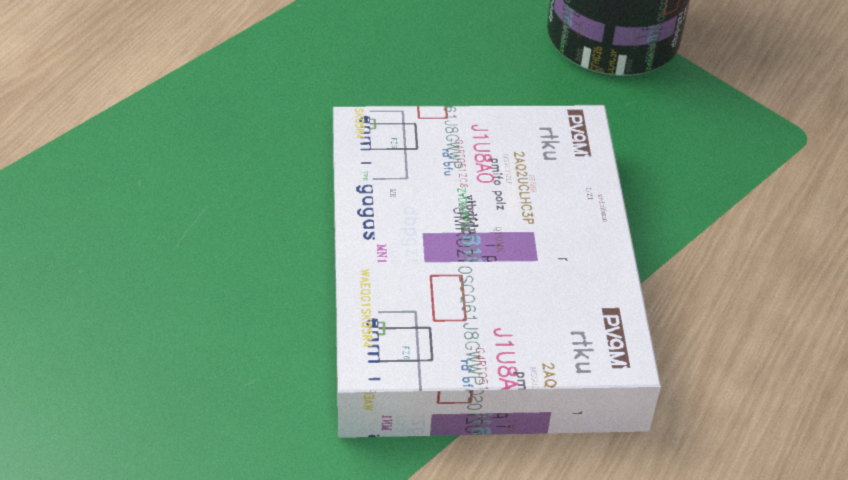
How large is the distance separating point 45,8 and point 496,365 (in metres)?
0.358

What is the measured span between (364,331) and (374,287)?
0.98 inches

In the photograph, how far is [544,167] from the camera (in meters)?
0.697

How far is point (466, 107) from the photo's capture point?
723mm

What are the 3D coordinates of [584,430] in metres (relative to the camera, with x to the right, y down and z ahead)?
(0.069, 0.082, 0.634)

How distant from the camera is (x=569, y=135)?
2.338 feet

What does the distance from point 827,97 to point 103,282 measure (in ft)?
1.288

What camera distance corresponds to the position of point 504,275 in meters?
0.650

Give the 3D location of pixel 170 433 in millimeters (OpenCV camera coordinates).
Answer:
(-108, 82, 627)

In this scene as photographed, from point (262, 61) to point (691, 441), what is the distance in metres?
0.313

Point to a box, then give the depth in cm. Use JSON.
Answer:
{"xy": [485, 275], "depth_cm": 65.0}

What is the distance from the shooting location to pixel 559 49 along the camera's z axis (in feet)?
2.618

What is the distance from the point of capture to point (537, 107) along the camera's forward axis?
0.725 metres

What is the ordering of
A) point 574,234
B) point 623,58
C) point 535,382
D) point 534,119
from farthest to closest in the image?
point 623,58
point 534,119
point 574,234
point 535,382

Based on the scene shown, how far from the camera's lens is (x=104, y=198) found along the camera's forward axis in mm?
718

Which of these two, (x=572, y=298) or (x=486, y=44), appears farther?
(x=486, y=44)

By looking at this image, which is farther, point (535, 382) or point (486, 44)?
point (486, 44)

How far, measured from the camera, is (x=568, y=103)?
2.554 feet
